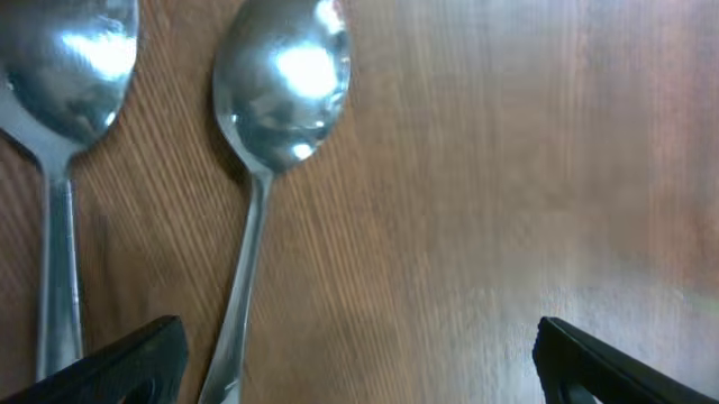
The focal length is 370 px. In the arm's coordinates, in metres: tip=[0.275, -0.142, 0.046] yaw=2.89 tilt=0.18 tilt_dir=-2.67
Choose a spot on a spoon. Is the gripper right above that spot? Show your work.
Spoon: pixel (69, 39)
Spot straight below the gripper: (338, 245)
Offset right in the image ≈ -0.082 m
Offset up in the image ≈ 0.075 m
Image right, in the arm's axes = (cos(yaw), sin(yaw)) = (cos(2.89), sin(2.89)) = (-0.969, 0.249)
Image up, in the arm's axes = (-sin(yaw), cos(yaw)) = (-0.249, -0.969)
Move = offset right * image right + offset up * image up = -0.082 * (-0.969, 0.249) + 0.075 * (-0.249, -0.969) = (0.061, -0.093) m
Target = tip + move = (0.275, -0.142) + (0.061, -0.093) = (0.336, -0.235) m
Length of the move = sqrt(0.061^2 + (-0.093)^2) = 0.111 m
Lined up (within 0.02 m)? 0.111 >= 0.02, so no
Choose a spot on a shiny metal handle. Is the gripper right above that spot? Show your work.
Shiny metal handle: pixel (61, 329)
Spot straight below the gripper: (338, 245)
Offset right in the image ≈ -0.110 m
Offset up in the image ≈ -0.029 m
Image right, in the arm's axes = (cos(yaw), sin(yaw)) = (cos(2.89), sin(2.89)) = (-0.969, 0.249)
Image up, in the arm's axes = (-sin(yaw), cos(yaw)) = (-0.249, -0.969)
Move = offset right * image right + offset up * image up = -0.110 * (-0.969, 0.249) + (-0.029) * (-0.249, -0.969) = (0.114, 0.001) m
Target = tip + move = (0.275, -0.142) + (0.114, 0.001) = (0.389, -0.141) m
Length of the move = sqrt(0.114^2 + 0.001^2) = 0.114 m
Lined up (within 0.02 m)? 0.114 >= 0.02, so no
